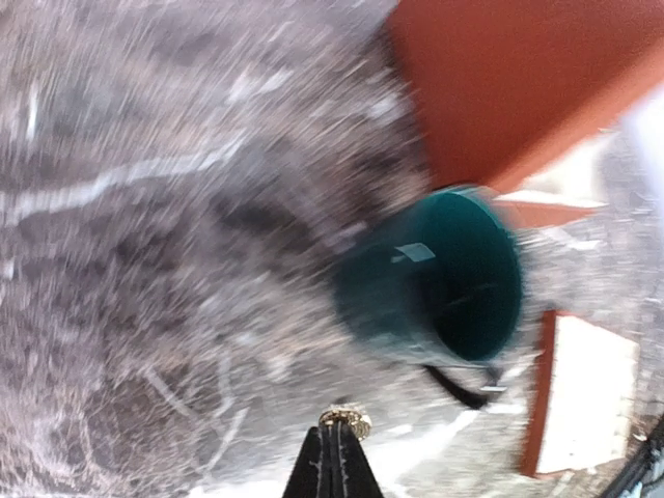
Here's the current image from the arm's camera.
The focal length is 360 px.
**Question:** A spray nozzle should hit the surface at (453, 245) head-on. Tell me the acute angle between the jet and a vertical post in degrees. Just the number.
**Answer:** 90

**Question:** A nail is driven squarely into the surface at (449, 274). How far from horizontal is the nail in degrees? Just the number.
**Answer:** 5

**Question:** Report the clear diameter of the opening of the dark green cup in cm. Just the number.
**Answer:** 8

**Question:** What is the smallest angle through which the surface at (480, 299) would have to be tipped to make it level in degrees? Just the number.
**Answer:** 87

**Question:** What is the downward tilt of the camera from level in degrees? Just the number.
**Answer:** 63

